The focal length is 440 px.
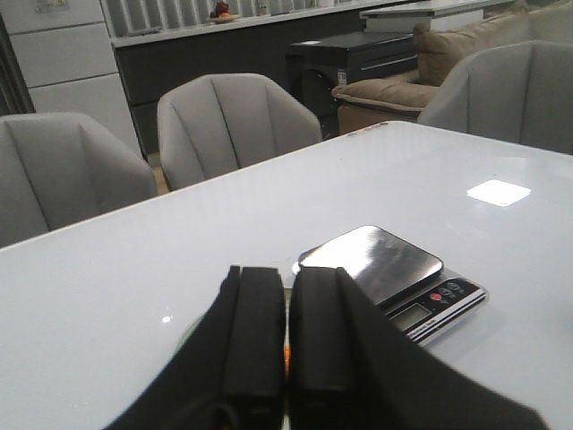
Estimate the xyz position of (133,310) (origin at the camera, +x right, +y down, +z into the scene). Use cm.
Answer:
(-20.1, 15.1, 58.0)

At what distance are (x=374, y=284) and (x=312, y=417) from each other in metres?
0.439

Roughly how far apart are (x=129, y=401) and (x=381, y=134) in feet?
2.794

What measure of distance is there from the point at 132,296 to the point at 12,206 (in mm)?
603

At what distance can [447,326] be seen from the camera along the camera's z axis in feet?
1.484

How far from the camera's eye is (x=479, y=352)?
444 mm

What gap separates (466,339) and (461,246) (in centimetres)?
18.2

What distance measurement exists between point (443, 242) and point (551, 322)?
184 mm

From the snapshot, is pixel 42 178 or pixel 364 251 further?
pixel 42 178

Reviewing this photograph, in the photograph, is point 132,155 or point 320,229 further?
point 132,155

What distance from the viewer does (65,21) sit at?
2814 millimetres

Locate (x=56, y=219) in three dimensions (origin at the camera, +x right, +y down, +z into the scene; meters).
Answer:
(-0.568, 0.061, 1.091)

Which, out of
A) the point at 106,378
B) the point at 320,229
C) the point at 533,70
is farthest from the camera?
the point at 533,70

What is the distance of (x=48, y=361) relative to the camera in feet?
1.683

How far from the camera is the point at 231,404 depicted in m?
0.071

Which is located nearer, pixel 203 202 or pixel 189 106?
pixel 203 202

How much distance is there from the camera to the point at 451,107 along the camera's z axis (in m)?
1.144

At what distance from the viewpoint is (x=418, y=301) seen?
48.8cm

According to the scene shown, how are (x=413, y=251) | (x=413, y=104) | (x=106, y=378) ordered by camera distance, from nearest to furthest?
(x=106, y=378) < (x=413, y=251) < (x=413, y=104)

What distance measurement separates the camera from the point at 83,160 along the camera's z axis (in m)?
1.080

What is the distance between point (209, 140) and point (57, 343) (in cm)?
79.7

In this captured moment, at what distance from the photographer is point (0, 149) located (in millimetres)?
1018

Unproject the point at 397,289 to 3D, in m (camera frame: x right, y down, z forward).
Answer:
(0.123, 0.105, 0.491)
